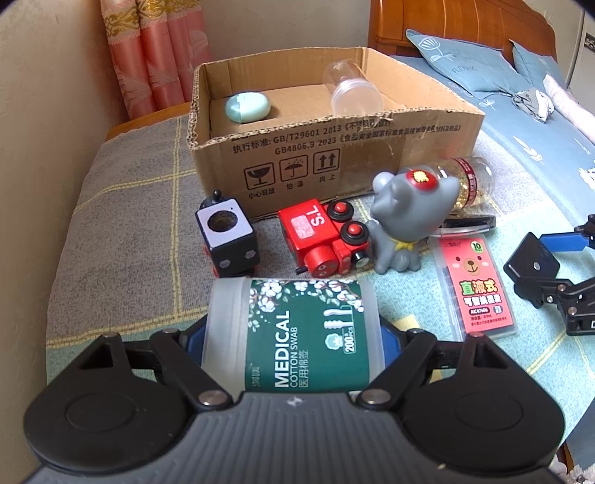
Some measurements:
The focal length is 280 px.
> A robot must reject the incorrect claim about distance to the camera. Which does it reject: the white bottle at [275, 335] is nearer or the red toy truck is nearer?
the red toy truck is nearer
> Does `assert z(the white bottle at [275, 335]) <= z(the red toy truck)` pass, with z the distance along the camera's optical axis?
yes
